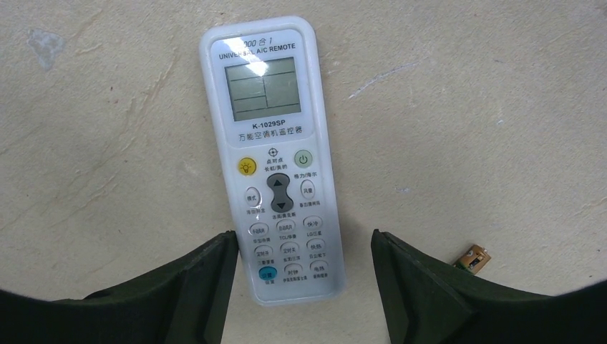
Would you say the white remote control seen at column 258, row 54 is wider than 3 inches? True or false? False
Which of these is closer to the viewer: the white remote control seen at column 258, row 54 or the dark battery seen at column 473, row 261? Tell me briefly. The white remote control, I think.
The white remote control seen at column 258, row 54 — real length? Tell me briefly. About 5.1 inches, I think.
